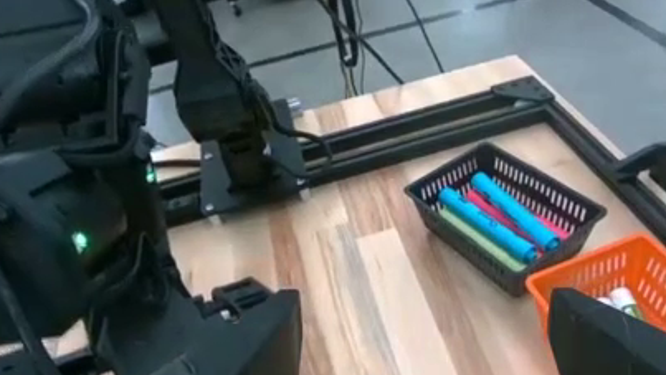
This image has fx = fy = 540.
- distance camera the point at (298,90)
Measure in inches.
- Roughly 103 in.
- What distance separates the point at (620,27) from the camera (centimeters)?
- Roughly 253 cm.
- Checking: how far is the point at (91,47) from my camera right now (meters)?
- Roughly 0.27 m.
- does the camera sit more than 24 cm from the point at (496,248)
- Yes.
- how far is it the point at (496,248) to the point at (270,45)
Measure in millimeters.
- Roughly 2752 mm.
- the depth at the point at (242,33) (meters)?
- Roughly 3.25 m.
